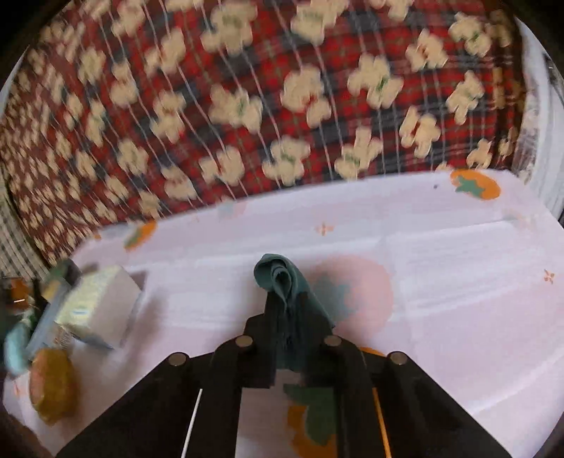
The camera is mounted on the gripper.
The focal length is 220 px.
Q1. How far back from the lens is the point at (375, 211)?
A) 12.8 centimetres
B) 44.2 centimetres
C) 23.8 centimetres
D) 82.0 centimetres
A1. C) 23.8 centimetres

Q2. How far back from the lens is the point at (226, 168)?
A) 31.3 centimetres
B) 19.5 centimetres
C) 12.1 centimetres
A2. A) 31.3 centimetres

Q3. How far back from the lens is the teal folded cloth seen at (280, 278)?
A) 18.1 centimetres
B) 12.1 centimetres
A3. B) 12.1 centimetres

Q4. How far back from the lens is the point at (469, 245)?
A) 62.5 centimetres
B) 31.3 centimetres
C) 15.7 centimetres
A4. C) 15.7 centimetres

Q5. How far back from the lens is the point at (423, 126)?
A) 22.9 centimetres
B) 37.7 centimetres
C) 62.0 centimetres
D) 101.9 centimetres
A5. A) 22.9 centimetres

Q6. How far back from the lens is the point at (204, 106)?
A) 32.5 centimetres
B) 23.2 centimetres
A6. B) 23.2 centimetres

